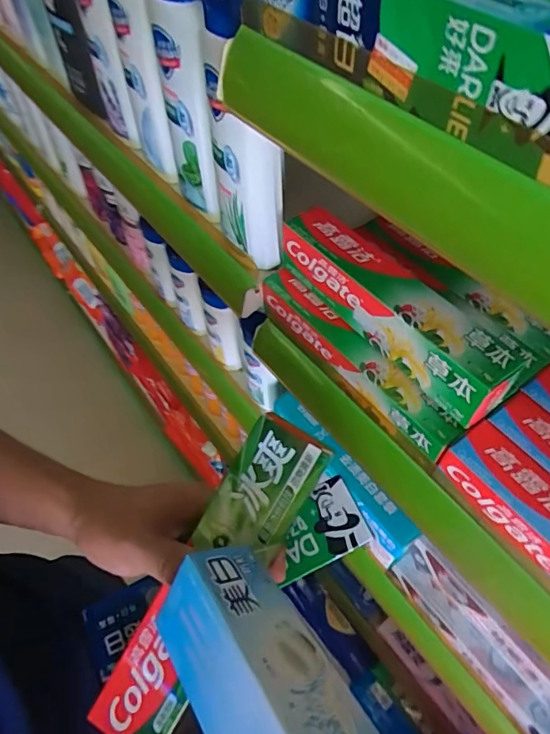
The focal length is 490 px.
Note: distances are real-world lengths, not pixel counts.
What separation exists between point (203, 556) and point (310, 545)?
0.359 feet

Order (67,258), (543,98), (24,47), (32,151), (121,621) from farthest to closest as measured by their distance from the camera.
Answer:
(67,258) > (32,151) > (24,47) > (121,621) > (543,98)

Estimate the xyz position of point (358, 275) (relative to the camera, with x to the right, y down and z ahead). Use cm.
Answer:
(6.3, -6.9, 36.7)

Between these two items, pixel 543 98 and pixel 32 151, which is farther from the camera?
pixel 32 151

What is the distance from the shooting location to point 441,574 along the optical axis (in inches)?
20.08

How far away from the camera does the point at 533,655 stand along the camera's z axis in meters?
0.45

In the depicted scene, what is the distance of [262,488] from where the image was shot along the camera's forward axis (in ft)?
0.90

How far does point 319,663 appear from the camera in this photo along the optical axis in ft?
0.68

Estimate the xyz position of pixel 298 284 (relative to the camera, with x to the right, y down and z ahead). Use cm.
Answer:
(2.0, -7.1, 41.8)

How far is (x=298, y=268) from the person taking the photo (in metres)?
0.41

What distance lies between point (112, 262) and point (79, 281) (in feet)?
2.83

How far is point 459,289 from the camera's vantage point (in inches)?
16.26

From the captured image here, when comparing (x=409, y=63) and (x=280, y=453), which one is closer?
(x=409, y=63)

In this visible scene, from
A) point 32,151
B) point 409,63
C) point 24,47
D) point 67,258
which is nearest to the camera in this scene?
point 409,63

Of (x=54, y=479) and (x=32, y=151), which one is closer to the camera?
(x=54, y=479)

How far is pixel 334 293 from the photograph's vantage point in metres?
0.38

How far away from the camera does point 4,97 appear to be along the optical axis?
1169mm

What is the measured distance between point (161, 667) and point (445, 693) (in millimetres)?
616

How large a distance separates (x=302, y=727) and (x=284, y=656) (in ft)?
0.09

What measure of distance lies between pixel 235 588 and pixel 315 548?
10.7cm

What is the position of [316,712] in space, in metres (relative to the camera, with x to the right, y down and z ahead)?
(0.016, 0.132, 0.186)

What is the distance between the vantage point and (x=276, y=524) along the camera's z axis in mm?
274

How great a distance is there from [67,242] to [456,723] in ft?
4.95
